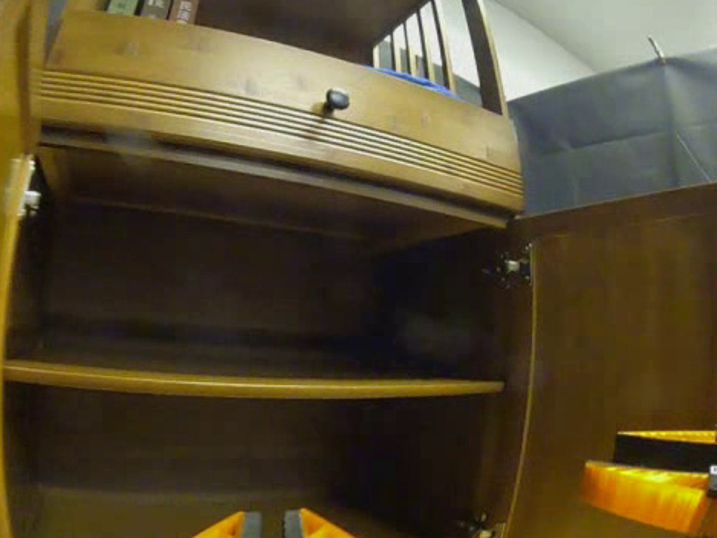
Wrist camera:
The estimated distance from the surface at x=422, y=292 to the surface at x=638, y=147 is 36.9 inches.
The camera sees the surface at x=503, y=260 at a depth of 24.0 inches.
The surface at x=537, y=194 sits 55.8 inches from the camera.
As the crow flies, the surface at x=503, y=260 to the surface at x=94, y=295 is 23.2 inches.
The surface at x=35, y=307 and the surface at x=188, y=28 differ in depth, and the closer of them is the surface at x=188, y=28.
